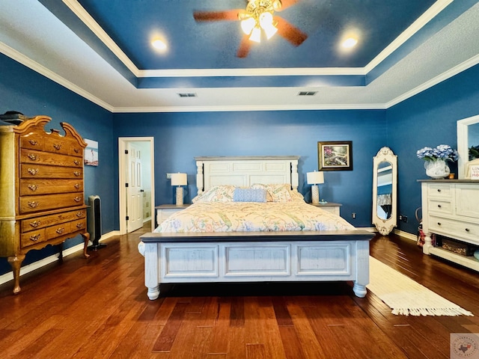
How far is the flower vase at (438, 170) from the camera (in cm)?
293.9
